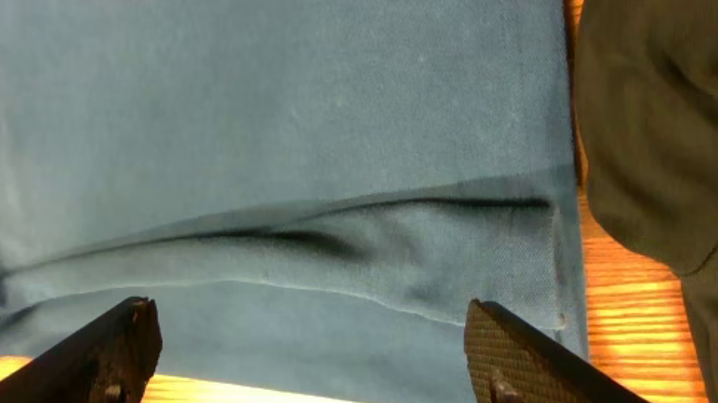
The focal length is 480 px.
Tell me whether the dark cloth at [681, 53] is above or below the gripper axis in the wrist view, and how far.
Options: up: 34 mm | down: 34 mm
up: 34 mm
For the blue garment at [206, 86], what's the left/right correction for the gripper?
Options: right: 62 mm | left: 62 mm
left: 62 mm
For the dark cloth at [681, 53], what's the left/right correction for the gripper?
Options: right: 120 mm | left: 120 mm
right: 120 mm
Tell me the along-axis distance from the gripper's tips to the blue garment.
Options: 398 mm | 193 mm
193 mm
The dark cloth at [681, 53]: still ahead of the fingertips after they advance 200 mm in the direction they face?
Options: No | Yes
No
